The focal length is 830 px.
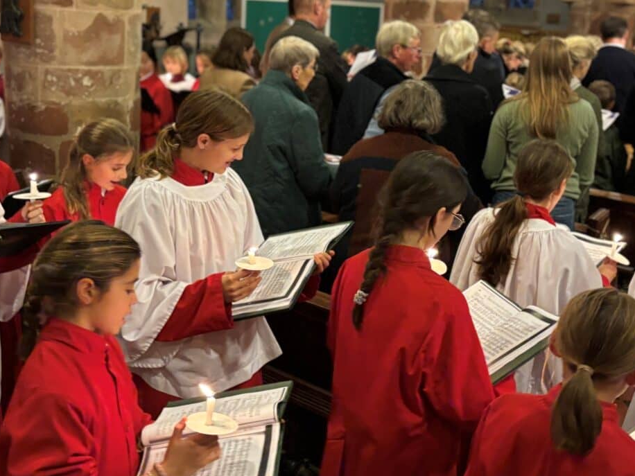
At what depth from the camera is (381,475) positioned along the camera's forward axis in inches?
92.1

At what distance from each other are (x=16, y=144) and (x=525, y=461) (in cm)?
421

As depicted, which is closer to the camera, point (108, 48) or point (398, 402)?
point (398, 402)

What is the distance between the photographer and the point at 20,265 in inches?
108

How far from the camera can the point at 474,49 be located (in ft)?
15.8

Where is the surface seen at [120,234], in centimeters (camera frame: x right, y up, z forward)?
(-46, 1, 194)

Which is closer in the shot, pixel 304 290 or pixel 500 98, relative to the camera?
pixel 304 290

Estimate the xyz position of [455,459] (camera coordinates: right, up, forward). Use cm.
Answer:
(39, -63, 240)

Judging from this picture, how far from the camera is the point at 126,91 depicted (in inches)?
208

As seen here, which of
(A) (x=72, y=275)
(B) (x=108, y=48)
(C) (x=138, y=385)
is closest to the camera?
(A) (x=72, y=275)

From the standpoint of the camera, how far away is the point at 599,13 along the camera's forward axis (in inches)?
459

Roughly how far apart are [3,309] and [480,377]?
1.70m

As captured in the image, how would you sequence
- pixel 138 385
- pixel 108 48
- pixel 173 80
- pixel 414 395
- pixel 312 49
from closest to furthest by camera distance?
pixel 414 395
pixel 138 385
pixel 312 49
pixel 108 48
pixel 173 80

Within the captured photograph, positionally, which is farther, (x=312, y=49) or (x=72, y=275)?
(x=312, y=49)

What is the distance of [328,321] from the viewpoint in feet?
8.75

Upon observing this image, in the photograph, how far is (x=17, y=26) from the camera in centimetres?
493

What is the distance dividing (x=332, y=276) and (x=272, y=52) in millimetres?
1171

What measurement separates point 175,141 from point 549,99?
2330 millimetres

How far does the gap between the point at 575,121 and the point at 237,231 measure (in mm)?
2343

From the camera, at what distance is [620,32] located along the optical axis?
279 inches

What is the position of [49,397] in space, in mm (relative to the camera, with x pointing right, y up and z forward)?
(-578, -344, 1791)

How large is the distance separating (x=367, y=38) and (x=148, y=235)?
36.2 ft

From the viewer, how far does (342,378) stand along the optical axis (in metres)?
2.40
